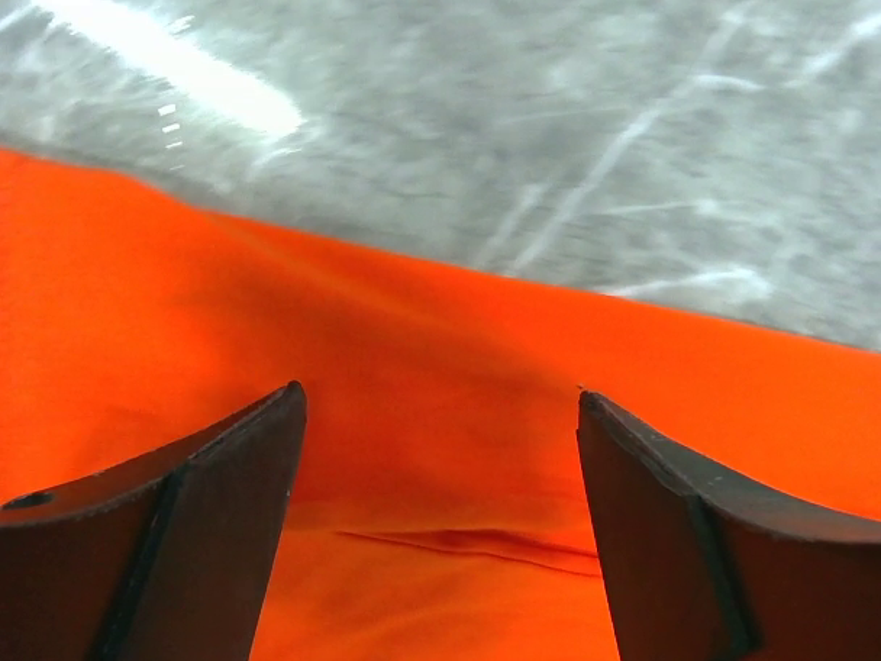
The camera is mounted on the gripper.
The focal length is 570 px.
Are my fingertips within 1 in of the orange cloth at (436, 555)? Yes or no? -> no
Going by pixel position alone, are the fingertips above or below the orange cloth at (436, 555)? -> above
